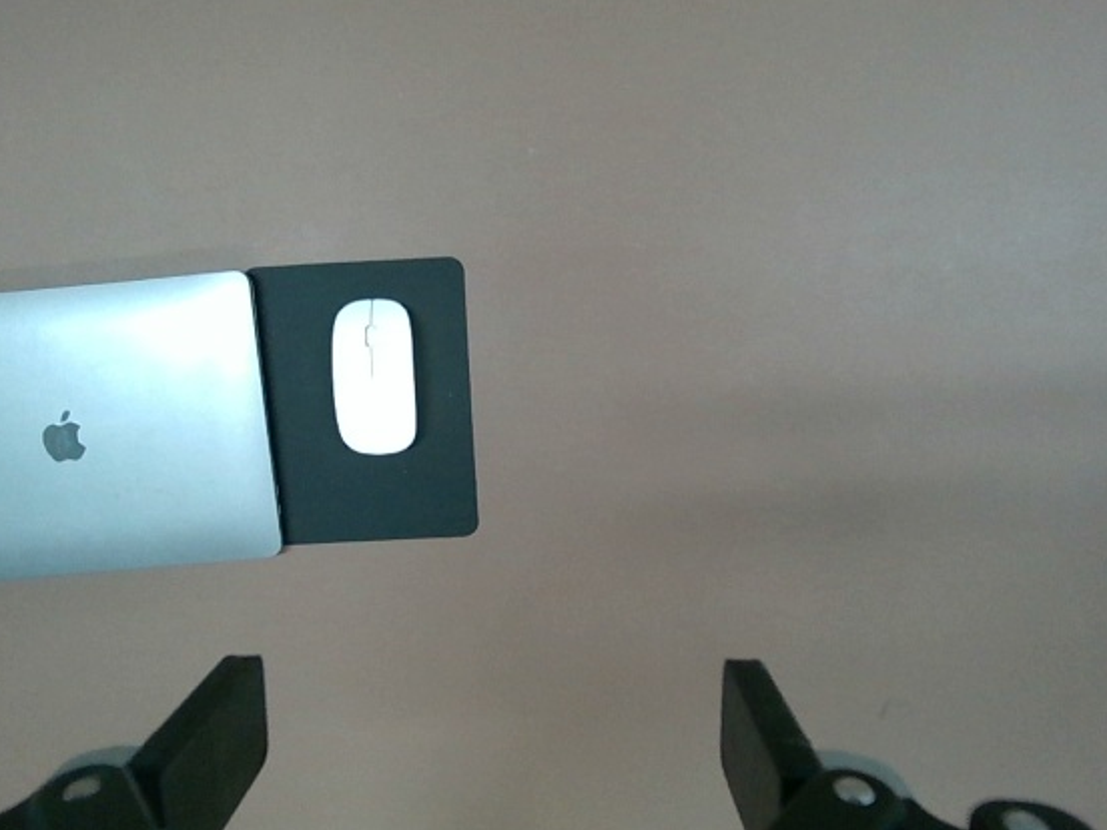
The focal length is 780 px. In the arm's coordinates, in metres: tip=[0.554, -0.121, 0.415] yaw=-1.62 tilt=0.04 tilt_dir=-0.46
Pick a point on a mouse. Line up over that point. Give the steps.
Mouse: pixel (378, 377)
Where the gripper would land: (520, 459)
Gap right in the picture ~ -0.103 m
Gap up in the picture ~ 0.064 m
Picture right, in the arm's axes = (cos(yaw), sin(yaw)) = (cos(-1.62), sin(-1.62)) = (-0.049, -0.999)
Picture up, in the arm's axes = (-sin(yaw), cos(yaw)) = (0.999, -0.049)
Move = gap right * picture right + gap up * picture up = -0.103 * (-0.049, -0.999) + 0.064 * (0.999, -0.049) = (0.069, 0.100) m
Target = tip + move = (0.554, -0.121) + (0.069, 0.100) = (0.623, -0.021) m
Distance to move = sqrt(0.069**2 + 0.100**2) = 0.121 m
Already lined up (within 0.02 m)? 0.121 >= 0.02, so no
